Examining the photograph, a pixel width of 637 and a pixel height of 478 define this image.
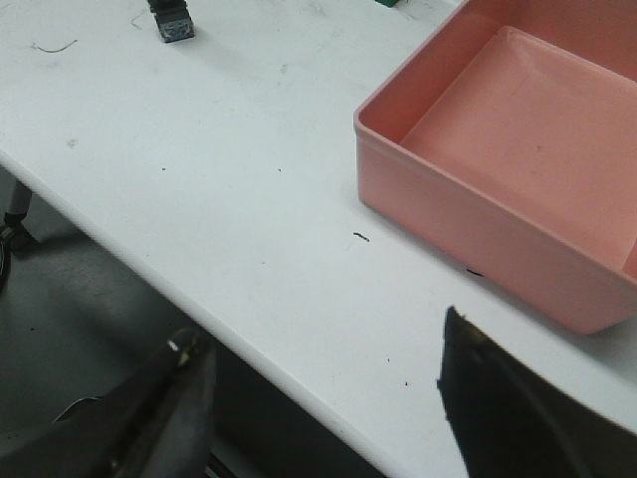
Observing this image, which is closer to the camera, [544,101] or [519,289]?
[519,289]

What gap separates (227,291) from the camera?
0.393m

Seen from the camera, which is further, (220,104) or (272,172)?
(220,104)

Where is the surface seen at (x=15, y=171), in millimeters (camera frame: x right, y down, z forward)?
(-276, -51, 454)

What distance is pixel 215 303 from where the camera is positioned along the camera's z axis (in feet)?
1.272

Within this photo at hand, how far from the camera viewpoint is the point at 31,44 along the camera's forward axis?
1.755 ft

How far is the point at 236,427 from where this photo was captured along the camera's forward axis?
3.508 ft

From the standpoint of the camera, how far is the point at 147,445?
78mm

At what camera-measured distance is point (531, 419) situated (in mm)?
73

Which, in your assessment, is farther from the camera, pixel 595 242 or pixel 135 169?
pixel 135 169

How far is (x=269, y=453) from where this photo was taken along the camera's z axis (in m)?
1.043

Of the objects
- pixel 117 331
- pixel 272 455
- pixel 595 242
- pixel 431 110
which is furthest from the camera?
pixel 117 331

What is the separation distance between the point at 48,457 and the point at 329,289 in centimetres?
33.4

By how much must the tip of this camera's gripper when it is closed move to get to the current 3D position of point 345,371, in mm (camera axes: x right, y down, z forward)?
(19, 75, 246)

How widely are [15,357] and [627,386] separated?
1.222m

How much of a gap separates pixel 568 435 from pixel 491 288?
0.349 metres

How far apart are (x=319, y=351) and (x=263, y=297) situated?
62mm

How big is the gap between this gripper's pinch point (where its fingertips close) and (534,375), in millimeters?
47

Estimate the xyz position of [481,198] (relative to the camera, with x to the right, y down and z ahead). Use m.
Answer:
(0.110, -0.019, 0.325)

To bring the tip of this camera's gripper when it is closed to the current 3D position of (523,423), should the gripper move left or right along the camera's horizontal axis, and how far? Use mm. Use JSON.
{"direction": "right", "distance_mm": 28}

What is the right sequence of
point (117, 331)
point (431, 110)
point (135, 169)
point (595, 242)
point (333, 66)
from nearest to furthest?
1. point (595, 242)
2. point (135, 169)
3. point (431, 110)
4. point (333, 66)
5. point (117, 331)

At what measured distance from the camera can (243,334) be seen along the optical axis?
376 millimetres

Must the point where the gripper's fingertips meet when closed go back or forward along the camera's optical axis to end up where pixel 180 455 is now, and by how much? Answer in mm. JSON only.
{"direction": "back", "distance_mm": 23}

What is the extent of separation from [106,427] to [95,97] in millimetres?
492

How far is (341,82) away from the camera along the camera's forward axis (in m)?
0.518

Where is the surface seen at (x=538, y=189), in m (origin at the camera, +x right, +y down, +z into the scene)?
(0.202, -0.034, 0.446)

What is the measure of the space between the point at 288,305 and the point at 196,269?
0.082m
